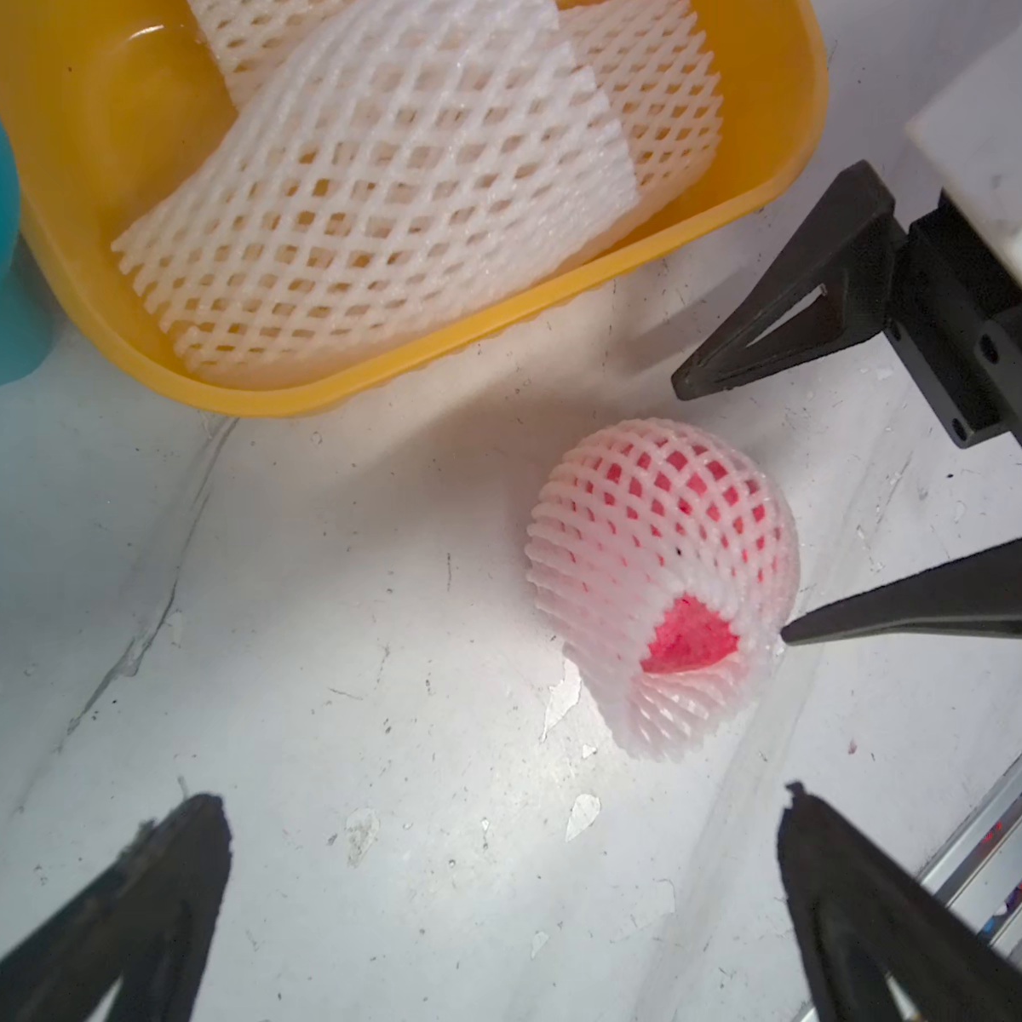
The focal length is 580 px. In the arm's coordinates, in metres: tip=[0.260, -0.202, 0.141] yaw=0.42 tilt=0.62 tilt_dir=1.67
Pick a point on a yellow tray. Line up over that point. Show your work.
Yellow tray: at (98, 72)
Going straight down, the gripper lands at: (442, 686)
Error right in the picture ≈ -0.118 m
Error up in the picture ≈ 0.196 m
Picture right, in the arm's axes = (cos(yaw), sin(yaw)) = (cos(0.42), sin(0.42)) = (0.913, 0.408)
Picture up, in the arm's axes = (-sin(yaw), cos(yaw)) = (-0.408, 0.913)
Move = error right × picture right + error up × picture up = -0.118 × (0.913, 0.408) + 0.196 × (-0.408, 0.913) = (-0.188, 0.131) m
Target = tip + move = (0.260, -0.202) + (-0.188, 0.131) = (0.072, -0.071) m
Length of the move = √((-0.188)² + 0.131²) = 0.229 m
Lined up already (within 0.02 m)? 0.229 ≥ 0.02, so no
